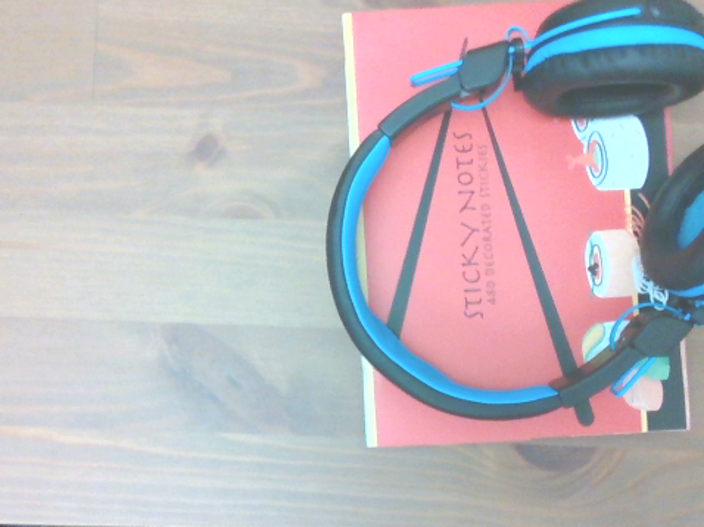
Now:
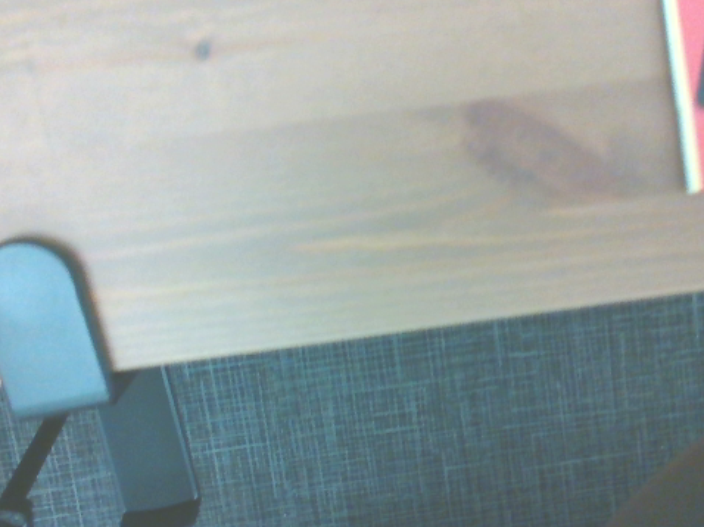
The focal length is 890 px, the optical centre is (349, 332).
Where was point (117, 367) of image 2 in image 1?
out of view
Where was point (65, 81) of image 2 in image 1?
out of view
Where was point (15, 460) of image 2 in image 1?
out of view
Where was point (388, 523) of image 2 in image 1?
out of view
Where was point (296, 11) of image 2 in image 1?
[34, 224]
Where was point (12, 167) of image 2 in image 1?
out of view
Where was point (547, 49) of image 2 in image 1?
[247, 290]
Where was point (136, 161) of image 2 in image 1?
out of view
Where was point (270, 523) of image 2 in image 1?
out of view
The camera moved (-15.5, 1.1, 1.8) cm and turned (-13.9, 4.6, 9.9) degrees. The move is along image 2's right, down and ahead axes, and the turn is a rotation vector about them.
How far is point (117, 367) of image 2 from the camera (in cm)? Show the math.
Match in image 1: out of view, so can't triangulate
Estimated depth ~ 34.6 cm
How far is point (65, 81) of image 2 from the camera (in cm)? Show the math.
Match in image 1: out of view, so can't triangulate
Estimated depth ~ 32.8 cm
